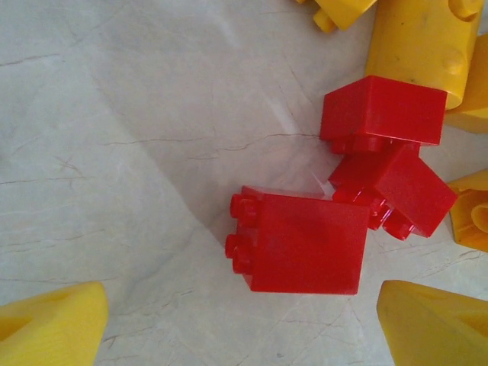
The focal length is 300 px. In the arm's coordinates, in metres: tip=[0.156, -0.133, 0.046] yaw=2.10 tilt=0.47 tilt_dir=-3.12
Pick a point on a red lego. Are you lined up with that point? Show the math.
Red lego: pixel (297, 243)
Where the gripper would land: (223, 266)
Offset right in the picture ≈ 0.017 m
Offset up in the picture ≈ 0.015 m
Picture right, in the arm's axes = (cos(yaw), sin(yaw)) = (cos(2.10), sin(2.10)) = (-0.505, 0.863)
Picture up, in the arm's axes = (-sin(yaw), cos(yaw)) = (-0.863, -0.505)
Move = offset right · picture right + offset up · picture up = 0.017 · (-0.505, 0.863) + 0.015 · (-0.863, -0.505) = (-0.022, 0.007) m
Goal = tip + move = (0.156, -0.133) + (-0.022, 0.007) = (0.134, -0.126) m
Distance to move = √((-0.022)² + 0.007²) = 0.023 m
Lined up (within 0.02 m)? 0.023 ≥ 0.02, so no
